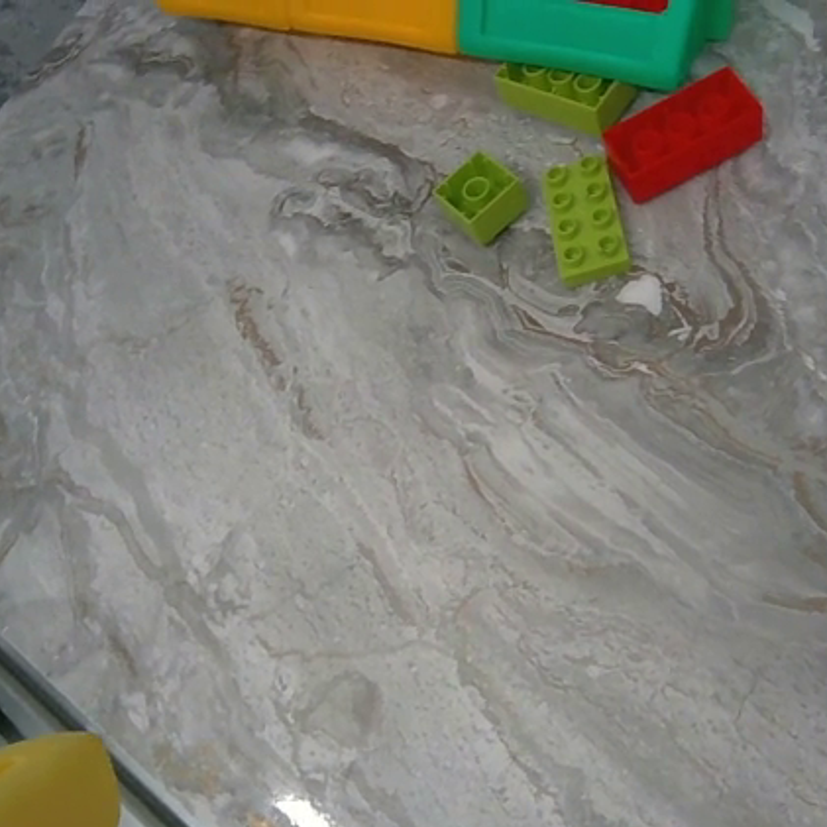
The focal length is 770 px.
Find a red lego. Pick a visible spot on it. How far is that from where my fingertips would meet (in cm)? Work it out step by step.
Where the fingertips would meet: at (490, 762), depth ≈ 9.3 cm
Red lego: at (704, 122), depth ≈ 33.8 cm
Ahead = object depth - fingertip depth = 33.8 - 9.3 = 24.5 cm
Right of the fingertips ≈ 9.8 cm
Down from the fingertips ≈ -19.1 cm
Straight-line distance = √(ahead² + right² + down²) = √(24.5² + 9.8² + (-19.1)²) = 32.6 cm
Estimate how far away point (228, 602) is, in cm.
35.1
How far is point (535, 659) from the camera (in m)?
0.298
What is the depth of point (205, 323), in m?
0.419
